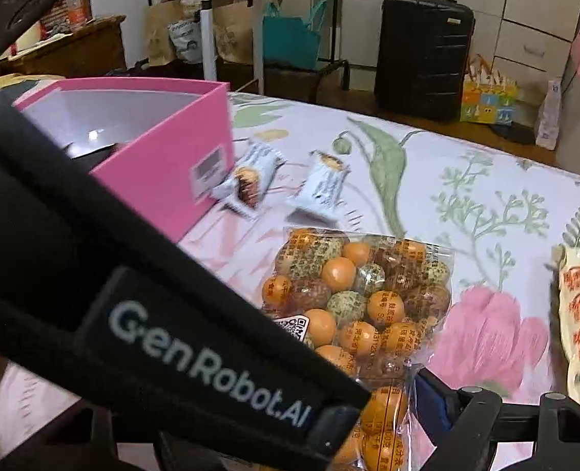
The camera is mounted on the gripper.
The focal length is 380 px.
Of the surface at x=187, y=144 and the surface at x=456, y=135, which lies nearer to the camera?
Answer: the surface at x=187, y=144
what depth is the surface at x=220, y=31 at
Report lengths in metres.
Answer: approximately 1.449 meters
For this image, determine the depth of the surface at x=480, y=12. Report lengths in metres.
Answer: approximately 1.280 meters
Next, the distance between the surface at x=271, y=247 and the surface at x=467, y=332. Report lengths in metres.
Answer: approximately 0.165 meters
what depth is the surface at x=526, y=383 at
Report lengths in metres.
Answer: approximately 0.201 meters
quick check: the surface at x=271, y=247 or the surface at x=467, y=332 closer to cam?
Answer: the surface at x=467, y=332
